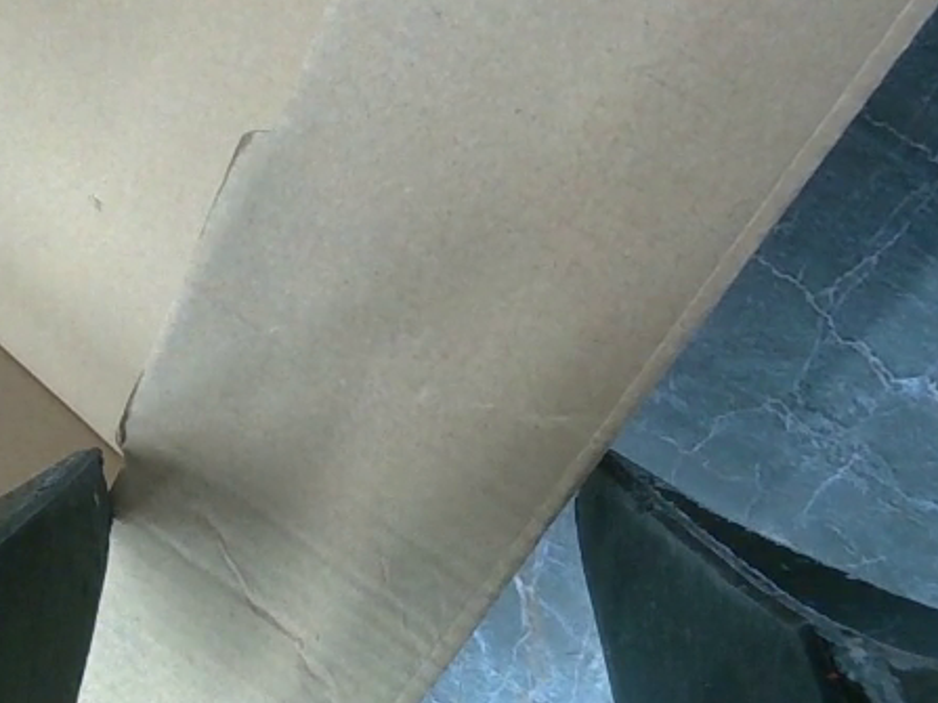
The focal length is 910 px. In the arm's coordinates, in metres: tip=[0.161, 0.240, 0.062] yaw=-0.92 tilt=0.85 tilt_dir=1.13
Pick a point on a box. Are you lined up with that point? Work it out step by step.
Box: pixel (254, 173)
Going straight down, the gripper lands at: (342, 467)
Offset right in the picture ≈ -0.002 m
Offset up in the picture ≈ 0.047 m
Picture right, in the arm's axes = (cos(yaw), sin(yaw)) = (cos(-0.92), sin(-0.92)) = (0.606, -0.796)
Picture up, in the arm's axes = (-sin(yaw), cos(yaw)) = (0.796, 0.606)
Move = offset right * picture right + offset up * picture up = -0.002 * (0.606, -0.796) + 0.047 * (0.796, 0.606) = (0.036, 0.030) m
New position = tip + move = (0.161, 0.240) + (0.036, 0.030) = (0.197, 0.270) m
Distance to move = sqrt(0.036^2 + 0.030^2) = 0.047 m
Lined up (within 0.02 m)? 0.047 >= 0.02, so no
